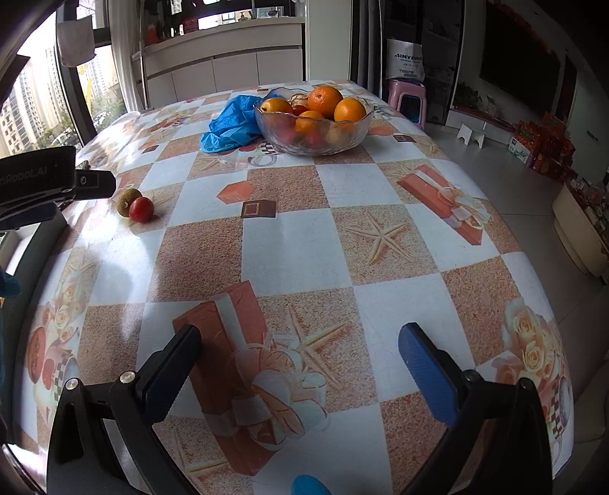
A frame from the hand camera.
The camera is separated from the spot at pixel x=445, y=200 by 6.7 in.
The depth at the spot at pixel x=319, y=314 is 4.7 in.
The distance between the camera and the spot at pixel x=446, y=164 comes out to 8.0 in.
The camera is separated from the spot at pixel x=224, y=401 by 3.6 in.
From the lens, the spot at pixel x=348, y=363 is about 4.1 in away.
